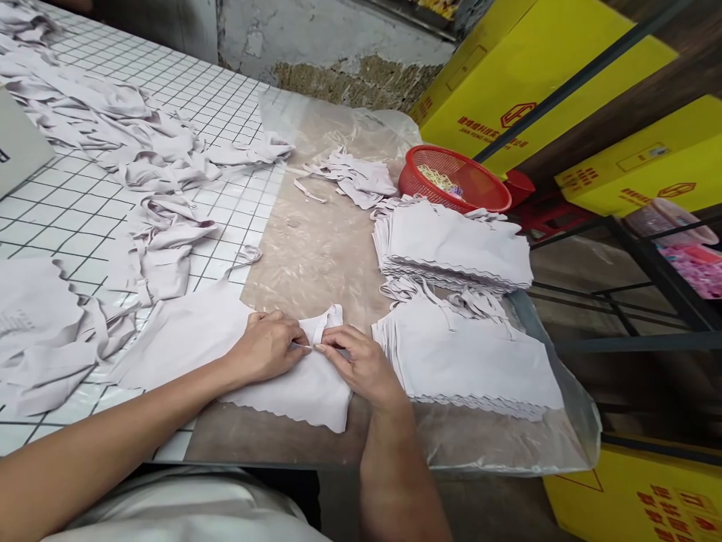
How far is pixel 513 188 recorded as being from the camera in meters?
1.990

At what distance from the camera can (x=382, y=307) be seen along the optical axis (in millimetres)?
448

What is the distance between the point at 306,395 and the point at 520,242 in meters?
0.577

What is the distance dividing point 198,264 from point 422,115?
1.677 metres

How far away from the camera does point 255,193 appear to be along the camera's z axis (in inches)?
18.11

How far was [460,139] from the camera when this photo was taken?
1.462m

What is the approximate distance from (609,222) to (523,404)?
4.838 ft

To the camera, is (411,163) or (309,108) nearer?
(411,163)

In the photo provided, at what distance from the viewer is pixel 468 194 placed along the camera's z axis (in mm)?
872

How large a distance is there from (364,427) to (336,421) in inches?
1.83

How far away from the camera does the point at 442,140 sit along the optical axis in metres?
1.486

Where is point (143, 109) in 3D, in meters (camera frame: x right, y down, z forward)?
(-0.421, -0.418, 0.383)

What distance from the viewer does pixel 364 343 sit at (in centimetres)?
30.4

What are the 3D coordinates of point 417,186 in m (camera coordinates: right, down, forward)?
(0.131, -0.286, 0.661)

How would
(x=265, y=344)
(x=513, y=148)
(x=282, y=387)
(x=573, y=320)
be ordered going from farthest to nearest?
(x=573, y=320)
(x=513, y=148)
(x=282, y=387)
(x=265, y=344)

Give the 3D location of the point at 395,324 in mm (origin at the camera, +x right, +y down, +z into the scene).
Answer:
(46, 108, 379)

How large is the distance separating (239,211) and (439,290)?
46.2cm

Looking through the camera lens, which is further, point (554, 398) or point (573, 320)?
point (573, 320)

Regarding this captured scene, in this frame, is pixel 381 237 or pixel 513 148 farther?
pixel 513 148

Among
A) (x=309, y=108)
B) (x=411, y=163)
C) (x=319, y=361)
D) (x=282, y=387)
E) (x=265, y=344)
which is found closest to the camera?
(x=265, y=344)

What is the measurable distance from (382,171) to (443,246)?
0.344 meters

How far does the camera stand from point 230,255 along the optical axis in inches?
14.07

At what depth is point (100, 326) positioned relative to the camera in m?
0.216
